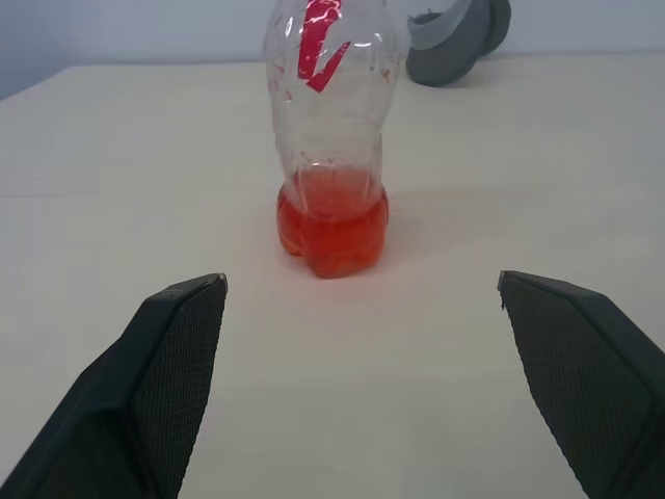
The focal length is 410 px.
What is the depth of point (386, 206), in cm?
22.6
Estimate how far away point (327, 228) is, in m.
0.207
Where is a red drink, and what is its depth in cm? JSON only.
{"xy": [334, 222], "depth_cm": 20.6}
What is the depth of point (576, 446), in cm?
7.3
